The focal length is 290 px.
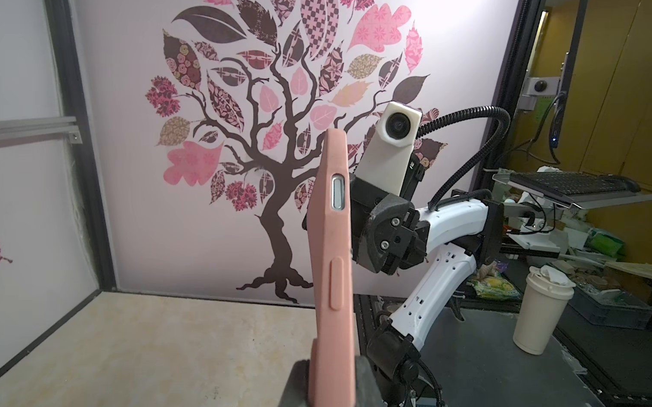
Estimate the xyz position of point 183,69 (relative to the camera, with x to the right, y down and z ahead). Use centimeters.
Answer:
(-33.9, -29.8, 69.7)

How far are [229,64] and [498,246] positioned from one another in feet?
2.253

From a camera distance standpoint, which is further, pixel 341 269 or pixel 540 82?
pixel 540 82

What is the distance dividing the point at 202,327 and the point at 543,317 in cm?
80.7

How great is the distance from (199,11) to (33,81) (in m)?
0.378

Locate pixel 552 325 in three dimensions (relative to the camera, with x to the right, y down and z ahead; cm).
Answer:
(53.0, 26.9, 66.5)

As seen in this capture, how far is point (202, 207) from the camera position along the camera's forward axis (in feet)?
2.602

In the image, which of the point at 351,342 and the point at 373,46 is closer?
the point at 351,342

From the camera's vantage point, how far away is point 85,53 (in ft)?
2.269

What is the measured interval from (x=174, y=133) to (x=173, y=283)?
1.376ft

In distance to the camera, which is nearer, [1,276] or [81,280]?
[1,276]

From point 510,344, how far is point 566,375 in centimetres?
11.4

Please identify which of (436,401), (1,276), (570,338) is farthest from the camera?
(570,338)

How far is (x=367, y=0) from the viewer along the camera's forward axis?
65.1 centimetres

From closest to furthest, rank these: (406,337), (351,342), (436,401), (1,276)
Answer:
(351,342) → (406,337) → (436,401) → (1,276)

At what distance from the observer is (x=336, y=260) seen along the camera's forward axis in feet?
0.311

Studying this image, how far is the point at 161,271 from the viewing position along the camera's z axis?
85.2 cm

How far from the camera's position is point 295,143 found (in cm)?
74.0

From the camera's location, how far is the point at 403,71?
2.263 feet

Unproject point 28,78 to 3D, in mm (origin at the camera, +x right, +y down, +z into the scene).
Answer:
(-624, -244, 612)

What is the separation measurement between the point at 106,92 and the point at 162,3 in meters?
0.243

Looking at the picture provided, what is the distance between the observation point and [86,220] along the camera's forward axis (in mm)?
784

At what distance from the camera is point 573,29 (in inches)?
19.31
